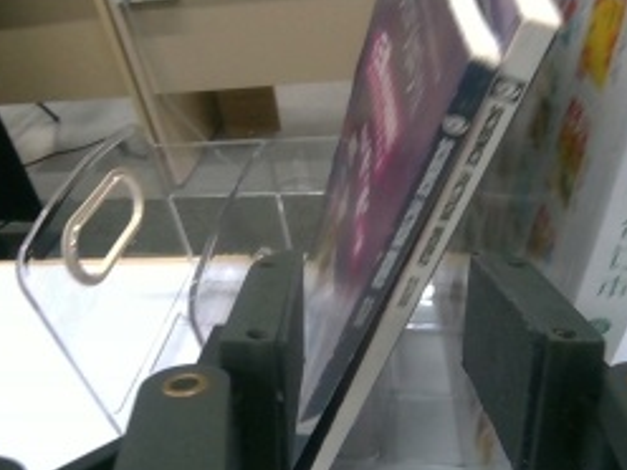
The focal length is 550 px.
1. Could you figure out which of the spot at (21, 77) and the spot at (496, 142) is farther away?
My answer is the spot at (21, 77).
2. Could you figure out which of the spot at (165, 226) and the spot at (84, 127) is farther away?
My answer is the spot at (84, 127).
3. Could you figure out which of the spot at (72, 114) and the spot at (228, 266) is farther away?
My answer is the spot at (72, 114).
